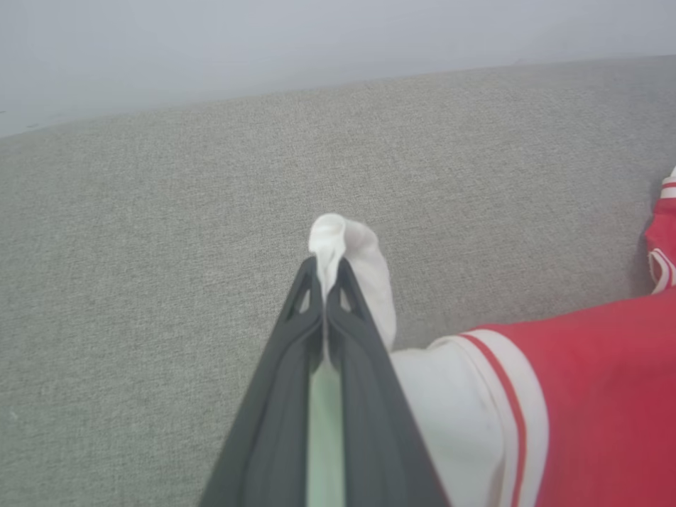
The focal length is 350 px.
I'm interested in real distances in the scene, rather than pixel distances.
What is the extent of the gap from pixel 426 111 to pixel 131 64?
0.381m

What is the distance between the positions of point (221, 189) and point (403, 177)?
14.1 cm

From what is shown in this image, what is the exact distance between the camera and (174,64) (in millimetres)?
442

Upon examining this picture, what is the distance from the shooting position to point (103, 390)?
0.186 m

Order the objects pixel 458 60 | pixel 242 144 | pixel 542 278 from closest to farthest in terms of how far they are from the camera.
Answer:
1. pixel 542 278
2. pixel 242 144
3. pixel 458 60

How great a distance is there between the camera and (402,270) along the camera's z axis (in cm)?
22.3

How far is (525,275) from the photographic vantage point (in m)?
0.221

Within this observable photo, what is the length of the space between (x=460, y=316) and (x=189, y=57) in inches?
18.00

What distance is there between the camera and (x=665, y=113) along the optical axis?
322 mm

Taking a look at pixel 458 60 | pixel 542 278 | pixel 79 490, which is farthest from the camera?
pixel 458 60

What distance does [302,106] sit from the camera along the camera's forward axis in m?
0.330

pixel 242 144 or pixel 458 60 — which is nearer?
pixel 242 144

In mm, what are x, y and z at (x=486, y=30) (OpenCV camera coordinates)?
(218, -329, 494)

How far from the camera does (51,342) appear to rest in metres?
0.200

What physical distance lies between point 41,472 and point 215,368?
0.096m

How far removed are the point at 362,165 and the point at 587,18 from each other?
0.524 metres

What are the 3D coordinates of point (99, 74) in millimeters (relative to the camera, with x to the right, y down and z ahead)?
(-309, -232, 430)

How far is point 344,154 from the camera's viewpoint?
28.4cm

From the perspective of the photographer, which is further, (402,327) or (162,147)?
(162,147)

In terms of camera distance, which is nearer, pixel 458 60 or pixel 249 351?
pixel 249 351

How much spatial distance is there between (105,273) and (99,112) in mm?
373

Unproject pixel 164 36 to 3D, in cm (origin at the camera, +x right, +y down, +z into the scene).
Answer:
(-21.4, -26.7, 41.0)

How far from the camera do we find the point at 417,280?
219mm
